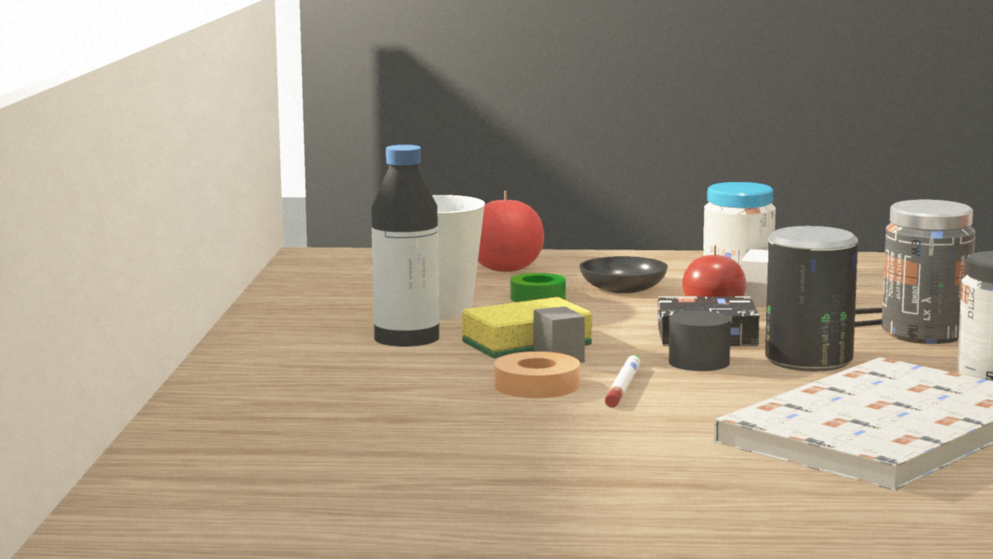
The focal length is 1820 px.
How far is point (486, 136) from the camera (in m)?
2.226
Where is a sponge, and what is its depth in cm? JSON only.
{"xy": [511, 326], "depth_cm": 155.8}
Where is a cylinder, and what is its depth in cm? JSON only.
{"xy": [699, 340], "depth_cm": 151.0}
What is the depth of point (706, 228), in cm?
179.6
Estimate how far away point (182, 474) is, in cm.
127.4
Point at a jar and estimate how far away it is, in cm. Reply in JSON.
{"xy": [738, 218], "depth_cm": 176.6}
